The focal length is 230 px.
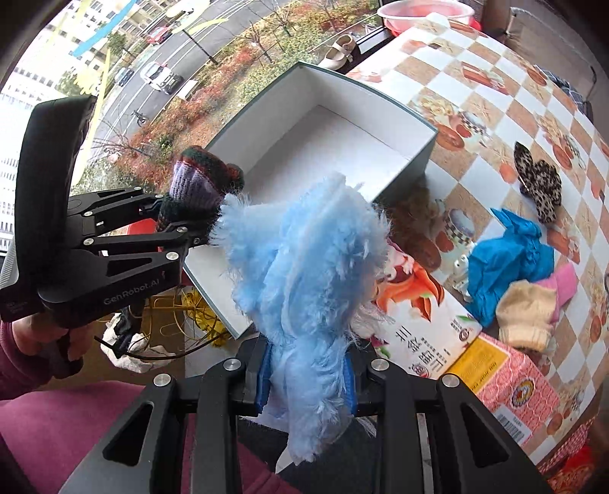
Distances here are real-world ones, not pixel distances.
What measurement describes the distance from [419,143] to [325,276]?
0.734 ft

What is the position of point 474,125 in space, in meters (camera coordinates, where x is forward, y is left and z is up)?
(0.239, -0.250, 0.201)

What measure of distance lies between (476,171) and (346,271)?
291mm

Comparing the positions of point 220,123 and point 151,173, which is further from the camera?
point 151,173

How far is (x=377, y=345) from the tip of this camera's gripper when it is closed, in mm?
109

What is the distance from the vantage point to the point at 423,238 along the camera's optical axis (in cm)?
25.9

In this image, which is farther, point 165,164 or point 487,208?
point 165,164

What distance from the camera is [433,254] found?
25.3cm

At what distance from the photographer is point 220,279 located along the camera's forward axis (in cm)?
27.5

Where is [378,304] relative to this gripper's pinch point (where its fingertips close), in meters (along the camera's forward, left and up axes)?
(0.076, -0.065, -0.005)

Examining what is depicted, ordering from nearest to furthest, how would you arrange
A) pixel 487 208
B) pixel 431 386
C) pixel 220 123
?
pixel 431 386
pixel 487 208
pixel 220 123

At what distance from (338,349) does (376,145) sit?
28.5 cm

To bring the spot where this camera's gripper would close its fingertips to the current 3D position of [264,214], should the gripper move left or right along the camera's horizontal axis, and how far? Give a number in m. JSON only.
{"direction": "left", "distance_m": 0.018}

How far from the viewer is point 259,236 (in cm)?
8.9

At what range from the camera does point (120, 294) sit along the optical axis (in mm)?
85

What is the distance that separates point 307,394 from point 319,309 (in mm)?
37

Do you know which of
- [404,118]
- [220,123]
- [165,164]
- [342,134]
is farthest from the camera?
[165,164]

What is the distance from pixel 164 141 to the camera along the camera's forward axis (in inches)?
79.18

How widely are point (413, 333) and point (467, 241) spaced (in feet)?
0.470

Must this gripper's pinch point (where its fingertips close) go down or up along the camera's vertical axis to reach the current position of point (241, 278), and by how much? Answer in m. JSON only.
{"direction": "up", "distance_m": 0.029}

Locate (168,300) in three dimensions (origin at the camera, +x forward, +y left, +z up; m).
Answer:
(0.880, 0.597, -0.174)

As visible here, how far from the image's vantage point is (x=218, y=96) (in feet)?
5.917

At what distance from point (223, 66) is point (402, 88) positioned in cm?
267.9

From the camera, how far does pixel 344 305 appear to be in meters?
0.087

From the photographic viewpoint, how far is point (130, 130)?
2352 millimetres

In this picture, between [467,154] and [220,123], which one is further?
[220,123]

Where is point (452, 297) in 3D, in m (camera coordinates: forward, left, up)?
(0.190, -0.138, -0.036)
